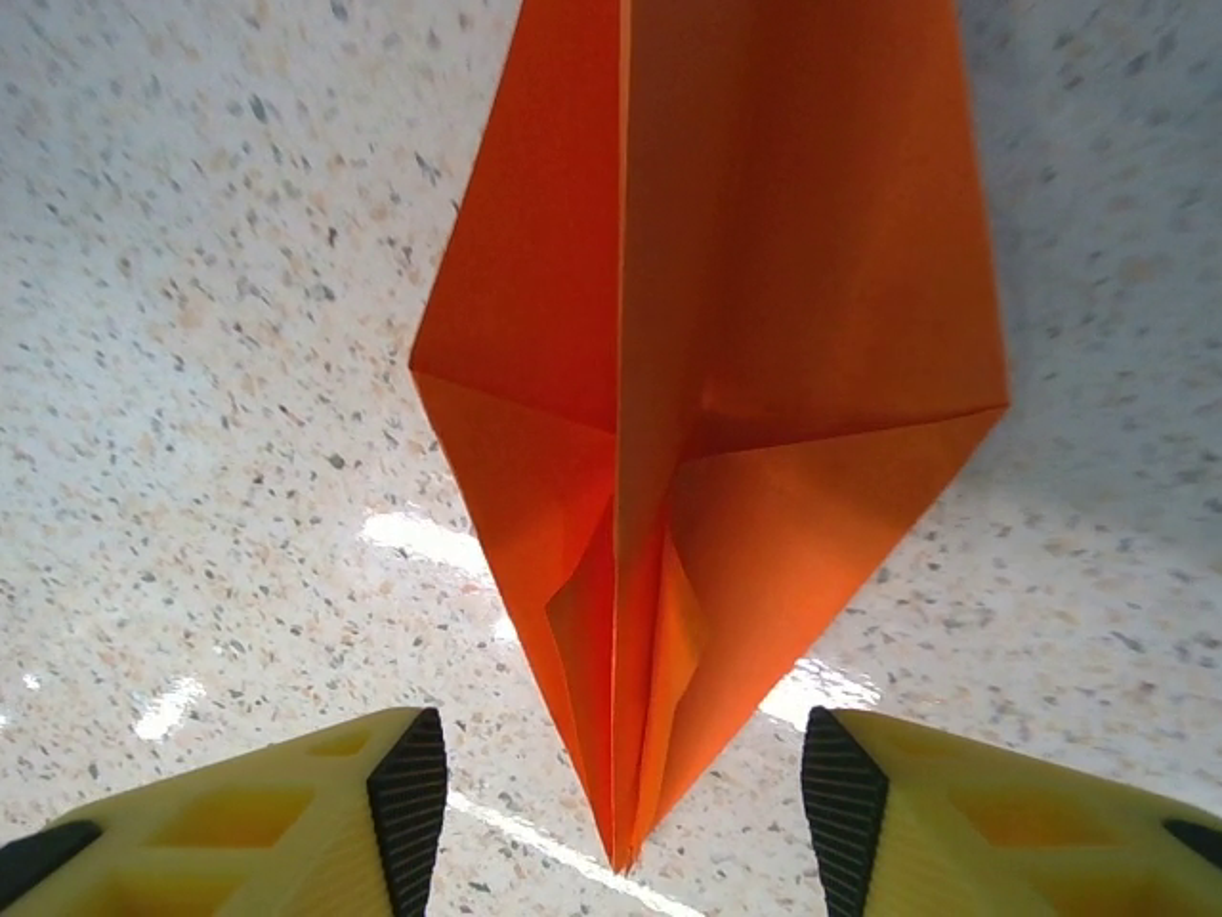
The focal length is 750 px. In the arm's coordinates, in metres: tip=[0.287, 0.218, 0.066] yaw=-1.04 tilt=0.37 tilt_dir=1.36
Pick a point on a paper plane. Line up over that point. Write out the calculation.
Paper plane: at (726, 344)
Where the gripper would land: (683, 621)
Offset right in the image ≈ 0.005 m
Offset up in the image ≈ 0.047 m
Image right, in the arm's axes = (cos(yaw), sin(yaw)) = (cos(-1.04), sin(-1.04)) = (0.506, -0.862)
Image up, in the arm's axes = (-sin(yaw), cos(yaw)) = (0.862, 0.506)
Move = offset right × image right + offset up × image up = 0.005 × (0.506, -0.862) + 0.047 × (0.862, 0.506) = (0.043, 0.019) m
New position = tip + move = (0.287, 0.218) + (0.043, 0.019) = (0.330, 0.237) m
Distance to move = √(0.043² + 0.019²) = 0.047 m
Already lined up (within 0.02 m)? 0.047 ≥ 0.02, so no
